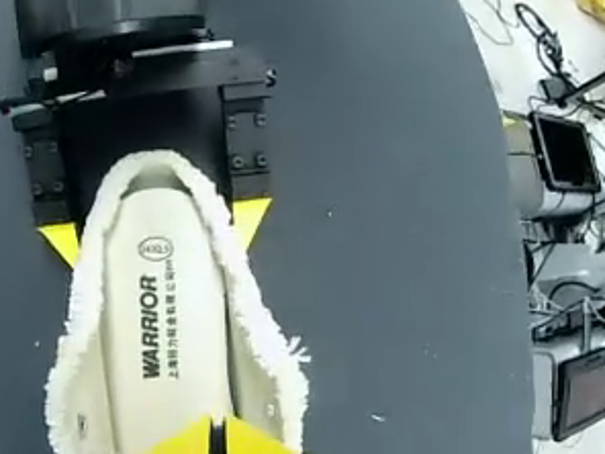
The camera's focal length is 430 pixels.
Measured from the camera, the surface at column 48, row 144 is 180 millimeters away.
The surface at column 211, row 450 is at a depth of 89 millimeters.
Measured from the camera, the farther of the surface at column 565, row 201 and the surface at column 115, row 115 is the surface at column 565, row 201.
